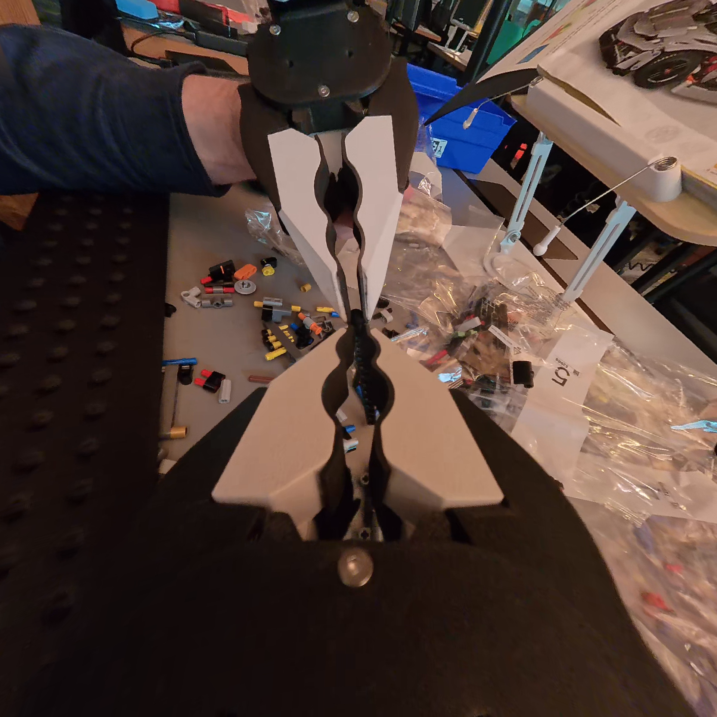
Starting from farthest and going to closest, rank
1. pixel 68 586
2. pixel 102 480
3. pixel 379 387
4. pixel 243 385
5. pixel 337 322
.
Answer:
pixel 337 322 > pixel 243 385 > pixel 102 480 > pixel 68 586 > pixel 379 387

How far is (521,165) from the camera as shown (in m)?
2.308

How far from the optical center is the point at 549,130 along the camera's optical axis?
1.035ft

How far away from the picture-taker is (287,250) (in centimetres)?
31.7

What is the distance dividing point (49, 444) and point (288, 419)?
159 millimetres

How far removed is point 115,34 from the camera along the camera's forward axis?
0.519m

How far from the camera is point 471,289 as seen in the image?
0.345 metres

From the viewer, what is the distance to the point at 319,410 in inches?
3.38

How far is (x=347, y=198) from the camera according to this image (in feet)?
0.614

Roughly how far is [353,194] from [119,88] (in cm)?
21.3

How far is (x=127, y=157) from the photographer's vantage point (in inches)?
9.67

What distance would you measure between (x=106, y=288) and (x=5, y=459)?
4.77 inches

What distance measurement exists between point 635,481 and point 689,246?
75.66 inches

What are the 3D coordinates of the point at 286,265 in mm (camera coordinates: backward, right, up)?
(-316, -76, 98)

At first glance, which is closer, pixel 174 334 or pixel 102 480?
pixel 102 480

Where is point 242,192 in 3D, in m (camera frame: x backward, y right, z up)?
(-0.372, -0.143, 0.205)

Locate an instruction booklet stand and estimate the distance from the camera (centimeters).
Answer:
(620,116), 25.5 centimeters

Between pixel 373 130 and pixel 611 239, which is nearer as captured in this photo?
pixel 373 130
